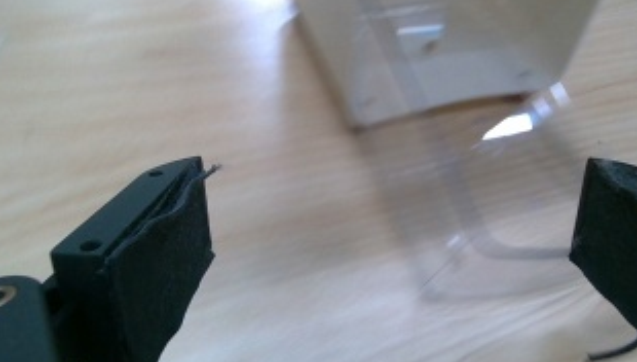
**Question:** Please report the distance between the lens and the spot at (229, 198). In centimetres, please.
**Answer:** The camera is 21 cm from the spot at (229, 198).

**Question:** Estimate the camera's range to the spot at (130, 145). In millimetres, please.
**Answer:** That's 227 mm.

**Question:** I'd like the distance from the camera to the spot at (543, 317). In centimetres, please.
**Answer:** Approximately 17 cm.

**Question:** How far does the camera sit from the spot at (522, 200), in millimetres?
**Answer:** Around 207 mm.

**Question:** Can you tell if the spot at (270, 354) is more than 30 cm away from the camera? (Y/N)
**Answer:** N

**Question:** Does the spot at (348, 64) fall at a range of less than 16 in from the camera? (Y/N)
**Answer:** Y

